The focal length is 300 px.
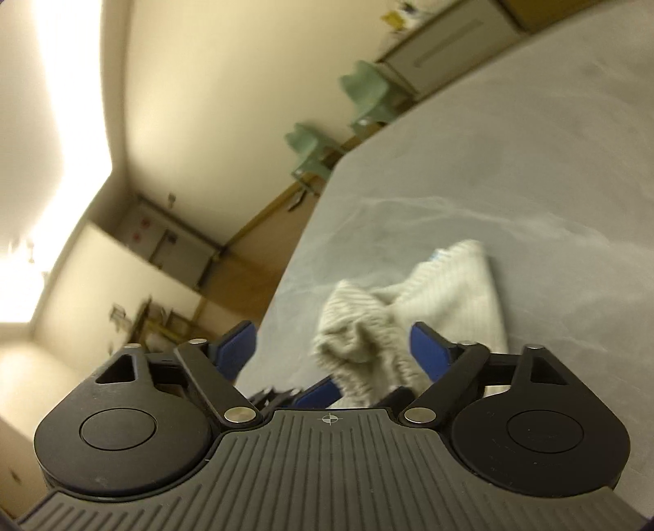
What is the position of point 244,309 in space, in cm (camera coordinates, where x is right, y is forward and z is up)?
(-73.2, 238.3, -39.1)

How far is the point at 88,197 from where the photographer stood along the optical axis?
2.89 metres

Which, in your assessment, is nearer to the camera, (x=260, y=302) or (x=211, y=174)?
(x=260, y=302)

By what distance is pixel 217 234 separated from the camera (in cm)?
472.3

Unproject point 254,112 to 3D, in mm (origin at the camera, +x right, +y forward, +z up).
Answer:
(-659, 2246, 1225)

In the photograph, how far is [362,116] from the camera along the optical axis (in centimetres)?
156.3

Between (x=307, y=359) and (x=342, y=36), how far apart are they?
183.1 cm

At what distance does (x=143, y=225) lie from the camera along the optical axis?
440.0 cm

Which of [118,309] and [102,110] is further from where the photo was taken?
[118,309]

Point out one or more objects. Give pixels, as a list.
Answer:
- garment (409,311)

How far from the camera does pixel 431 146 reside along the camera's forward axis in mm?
350

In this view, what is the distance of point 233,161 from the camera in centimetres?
291.3

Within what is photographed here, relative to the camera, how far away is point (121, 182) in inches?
146.83

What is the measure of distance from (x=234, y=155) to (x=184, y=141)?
2.233 feet

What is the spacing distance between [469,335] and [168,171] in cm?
430.3

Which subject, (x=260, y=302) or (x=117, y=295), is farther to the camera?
(x=117, y=295)

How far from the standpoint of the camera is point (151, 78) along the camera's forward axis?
213.8 centimetres

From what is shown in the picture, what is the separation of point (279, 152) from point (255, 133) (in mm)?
287
